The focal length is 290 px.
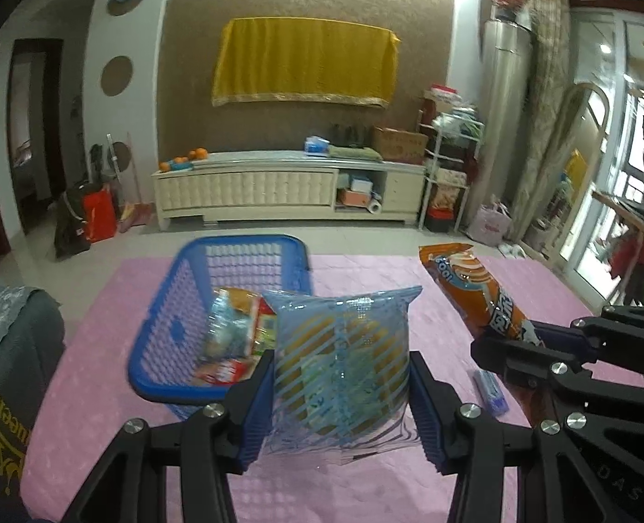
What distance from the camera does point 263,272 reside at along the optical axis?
0.411m

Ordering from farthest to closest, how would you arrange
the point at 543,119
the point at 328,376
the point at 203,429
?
1. the point at 543,119
2. the point at 328,376
3. the point at 203,429

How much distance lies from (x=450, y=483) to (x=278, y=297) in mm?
293

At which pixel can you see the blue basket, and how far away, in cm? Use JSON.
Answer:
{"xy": [169, 337], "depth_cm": 27.2}

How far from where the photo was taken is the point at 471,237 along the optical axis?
175.6 cm

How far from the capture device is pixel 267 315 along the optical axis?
14.41 inches

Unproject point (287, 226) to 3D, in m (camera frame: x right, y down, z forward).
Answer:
(-0.206, -0.212, 1.688)

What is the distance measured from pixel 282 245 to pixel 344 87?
1.587 meters

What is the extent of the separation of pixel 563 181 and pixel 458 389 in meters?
2.588

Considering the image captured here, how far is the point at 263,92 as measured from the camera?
4.912 feet

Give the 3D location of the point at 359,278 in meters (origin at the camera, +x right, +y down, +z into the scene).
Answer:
(0.072, 0.032, 0.547)

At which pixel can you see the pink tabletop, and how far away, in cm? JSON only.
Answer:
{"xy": [359, 503], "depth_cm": 20.6}

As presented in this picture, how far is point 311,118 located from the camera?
1693 millimetres

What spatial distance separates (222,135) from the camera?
1.673 meters

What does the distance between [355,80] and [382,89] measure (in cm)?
19.2

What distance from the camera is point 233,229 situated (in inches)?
63.65

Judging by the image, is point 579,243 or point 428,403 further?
point 579,243

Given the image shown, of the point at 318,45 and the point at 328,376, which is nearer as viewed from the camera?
the point at 328,376

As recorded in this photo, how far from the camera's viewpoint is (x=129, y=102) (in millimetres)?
1361
